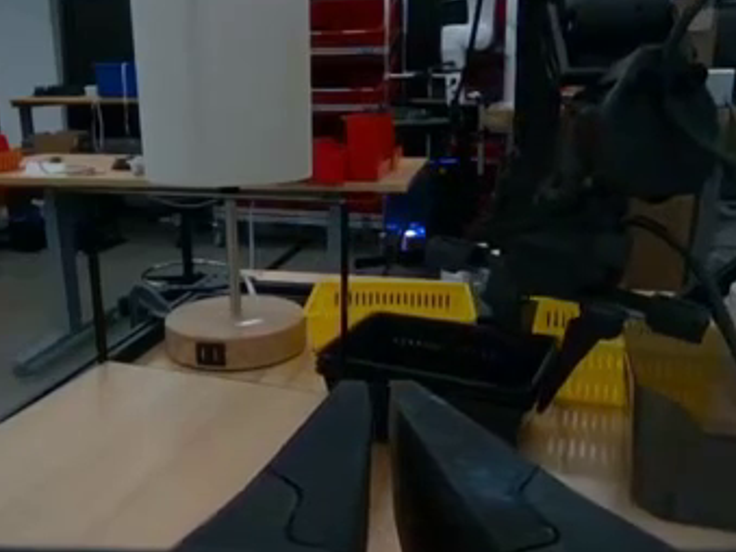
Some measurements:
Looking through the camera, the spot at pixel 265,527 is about 2.4 inches away.
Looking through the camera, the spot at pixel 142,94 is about 25.3 inches away.
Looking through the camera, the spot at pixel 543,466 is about 20.0 inches away.
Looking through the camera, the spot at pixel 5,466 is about 15.8 inches away.
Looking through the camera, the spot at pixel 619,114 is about 15.1 inches away.
